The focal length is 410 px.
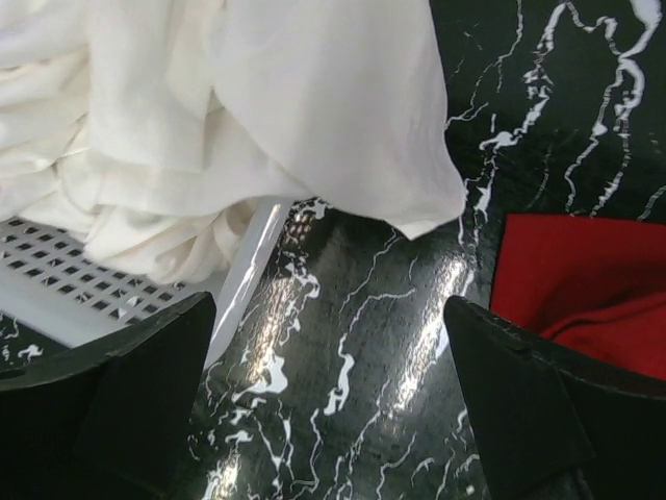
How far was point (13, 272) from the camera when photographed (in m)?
0.209

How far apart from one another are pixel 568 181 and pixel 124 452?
272 mm

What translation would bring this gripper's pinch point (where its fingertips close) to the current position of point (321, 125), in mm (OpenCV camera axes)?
(-4, -73, 20)

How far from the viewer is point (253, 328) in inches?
11.97

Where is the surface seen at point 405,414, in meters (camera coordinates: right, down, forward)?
(0.052, 0.119, 0.300)

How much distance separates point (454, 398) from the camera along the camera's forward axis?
0.292m

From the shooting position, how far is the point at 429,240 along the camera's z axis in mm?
274

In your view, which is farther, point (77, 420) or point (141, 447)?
point (141, 447)

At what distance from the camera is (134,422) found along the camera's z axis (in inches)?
3.56

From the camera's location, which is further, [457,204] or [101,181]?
[457,204]

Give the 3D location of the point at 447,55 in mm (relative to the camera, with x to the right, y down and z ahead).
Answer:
(71, -124, 252)

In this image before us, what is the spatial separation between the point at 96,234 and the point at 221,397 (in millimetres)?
166

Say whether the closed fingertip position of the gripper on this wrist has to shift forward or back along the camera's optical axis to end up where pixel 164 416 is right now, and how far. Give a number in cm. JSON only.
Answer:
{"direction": "back", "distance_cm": 4.2}

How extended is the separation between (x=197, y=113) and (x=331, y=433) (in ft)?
0.817

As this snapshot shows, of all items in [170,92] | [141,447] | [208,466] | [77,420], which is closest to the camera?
[77,420]

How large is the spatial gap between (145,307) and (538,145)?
25.4 cm

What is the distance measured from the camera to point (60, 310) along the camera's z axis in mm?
206

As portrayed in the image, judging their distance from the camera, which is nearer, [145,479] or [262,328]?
[145,479]

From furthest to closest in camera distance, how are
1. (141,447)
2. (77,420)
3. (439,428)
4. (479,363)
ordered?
(439,428)
(479,363)
(141,447)
(77,420)

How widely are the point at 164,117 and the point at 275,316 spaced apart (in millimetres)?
168

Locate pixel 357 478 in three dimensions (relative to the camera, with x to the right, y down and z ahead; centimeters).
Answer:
(1.8, 17.6, 31.5)

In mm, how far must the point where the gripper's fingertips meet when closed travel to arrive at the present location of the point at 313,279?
142

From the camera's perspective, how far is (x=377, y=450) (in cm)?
30.8

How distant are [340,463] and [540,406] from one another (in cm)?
26.9

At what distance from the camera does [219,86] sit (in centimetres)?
16.3

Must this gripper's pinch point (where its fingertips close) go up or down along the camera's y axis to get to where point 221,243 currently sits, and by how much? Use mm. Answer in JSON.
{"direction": "up", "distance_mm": 25}

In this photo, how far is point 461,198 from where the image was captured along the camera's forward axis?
0.850ft
